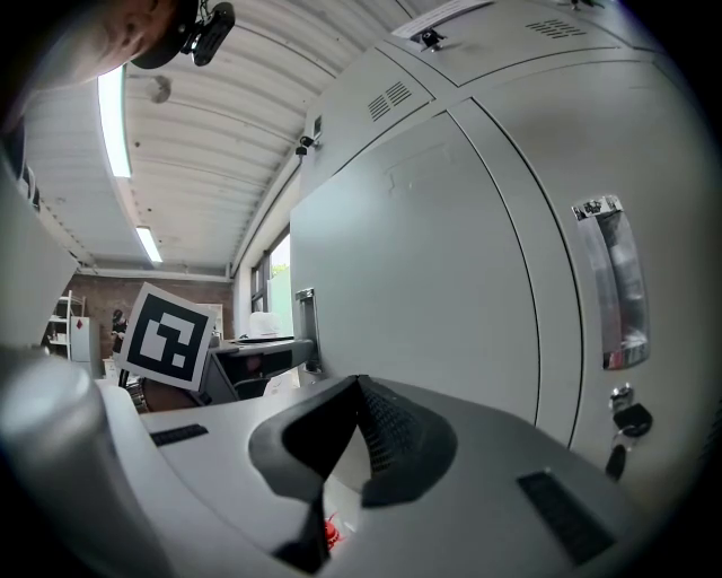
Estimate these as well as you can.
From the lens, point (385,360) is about 14.9 cm away.
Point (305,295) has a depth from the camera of 22.2 cm.
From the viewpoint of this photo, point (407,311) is 14.2 cm away.
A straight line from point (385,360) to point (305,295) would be 13.5 cm long.
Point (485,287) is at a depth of 11.4 cm.
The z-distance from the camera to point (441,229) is 13.1 cm.
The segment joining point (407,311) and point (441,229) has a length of 7.5 cm.
